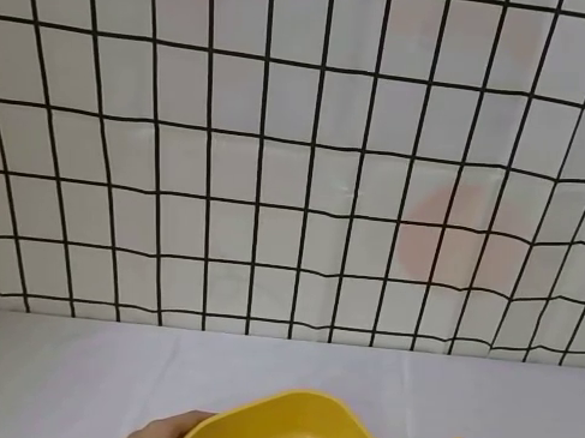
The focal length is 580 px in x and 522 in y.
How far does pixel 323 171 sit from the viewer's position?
1.990ft

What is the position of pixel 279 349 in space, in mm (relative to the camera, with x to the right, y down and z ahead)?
(-14, 177, 708)

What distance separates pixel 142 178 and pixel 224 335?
23.3cm

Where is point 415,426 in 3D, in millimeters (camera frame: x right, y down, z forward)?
(133, 250, 606)

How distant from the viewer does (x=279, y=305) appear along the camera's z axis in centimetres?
70.3

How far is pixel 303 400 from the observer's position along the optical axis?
550mm

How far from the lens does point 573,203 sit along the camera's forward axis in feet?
1.918

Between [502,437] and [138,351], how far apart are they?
0.415 metres

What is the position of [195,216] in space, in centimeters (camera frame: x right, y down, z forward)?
(-10.2, -0.2, 65.0)

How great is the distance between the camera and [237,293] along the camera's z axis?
0.697 m

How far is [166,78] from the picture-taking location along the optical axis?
1.903ft

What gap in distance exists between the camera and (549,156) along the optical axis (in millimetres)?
560

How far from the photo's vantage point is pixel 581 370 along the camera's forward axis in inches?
27.39

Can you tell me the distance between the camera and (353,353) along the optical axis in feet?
2.317
